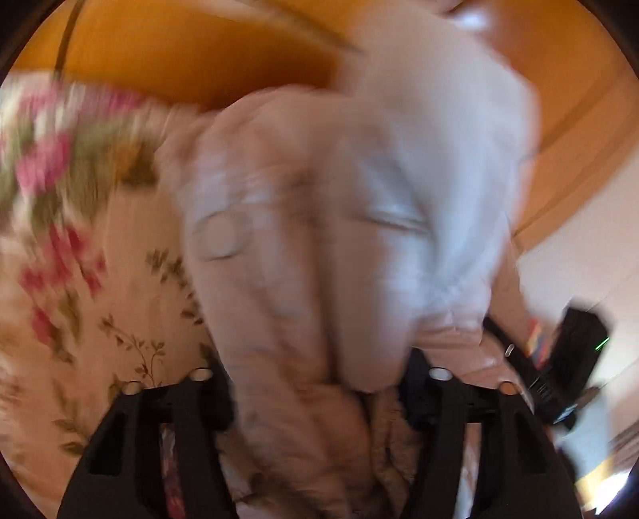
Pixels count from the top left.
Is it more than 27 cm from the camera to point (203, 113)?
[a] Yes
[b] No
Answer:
[b] No
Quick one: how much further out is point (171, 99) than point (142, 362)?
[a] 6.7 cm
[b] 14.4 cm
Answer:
[a] 6.7 cm
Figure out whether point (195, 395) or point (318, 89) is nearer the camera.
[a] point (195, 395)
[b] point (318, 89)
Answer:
[a] point (195, 395)
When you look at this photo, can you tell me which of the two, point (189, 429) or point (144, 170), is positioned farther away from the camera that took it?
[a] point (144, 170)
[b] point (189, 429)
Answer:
[a] point (144, 170)
